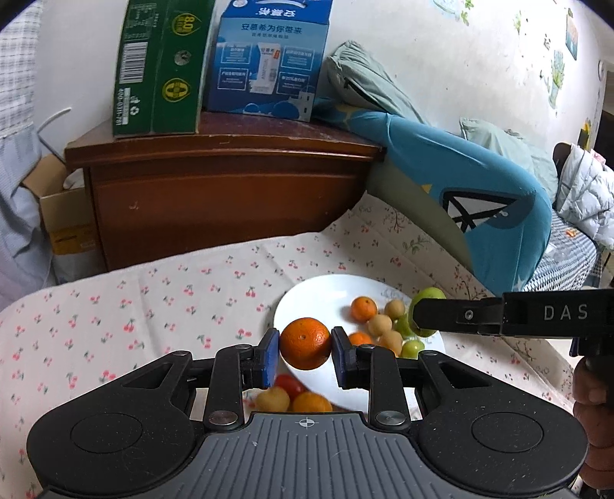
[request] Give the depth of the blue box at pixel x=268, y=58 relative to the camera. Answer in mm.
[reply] 478 mm
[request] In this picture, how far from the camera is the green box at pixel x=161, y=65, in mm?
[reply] 244 mm
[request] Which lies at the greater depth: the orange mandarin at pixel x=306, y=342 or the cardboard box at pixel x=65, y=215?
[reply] the cardboard box
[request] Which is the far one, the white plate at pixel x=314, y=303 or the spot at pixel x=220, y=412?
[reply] the white plate at pixel x=314, y=303
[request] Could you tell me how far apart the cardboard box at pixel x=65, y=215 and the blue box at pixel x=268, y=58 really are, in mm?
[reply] 509 mm
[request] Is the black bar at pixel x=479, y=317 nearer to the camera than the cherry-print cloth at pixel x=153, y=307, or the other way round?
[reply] the black bar
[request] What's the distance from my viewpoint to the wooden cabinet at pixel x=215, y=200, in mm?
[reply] 393 mm
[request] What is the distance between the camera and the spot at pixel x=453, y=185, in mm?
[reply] 346 mm
